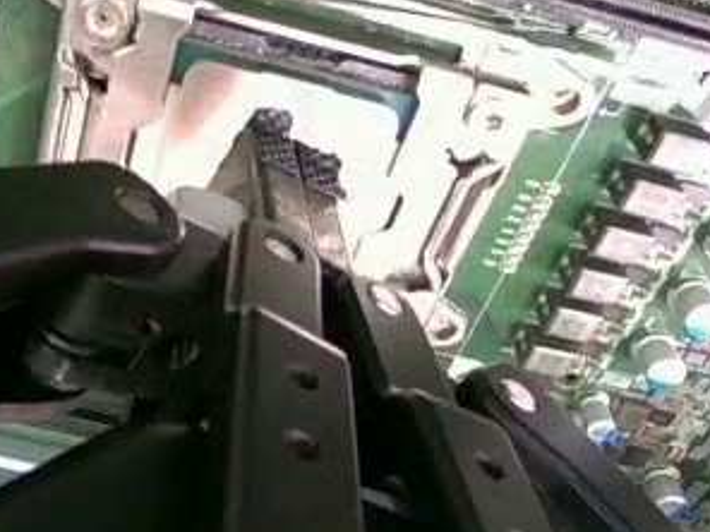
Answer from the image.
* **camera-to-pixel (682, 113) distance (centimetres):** 18.0
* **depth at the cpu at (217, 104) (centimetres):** 16.5
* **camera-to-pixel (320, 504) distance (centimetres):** 7.7
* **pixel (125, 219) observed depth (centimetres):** 10.7
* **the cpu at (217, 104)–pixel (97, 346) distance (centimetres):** 7.0
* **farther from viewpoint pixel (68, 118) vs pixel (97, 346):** pixel (68, 118)
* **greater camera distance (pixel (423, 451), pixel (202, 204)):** pixel (202, 204)
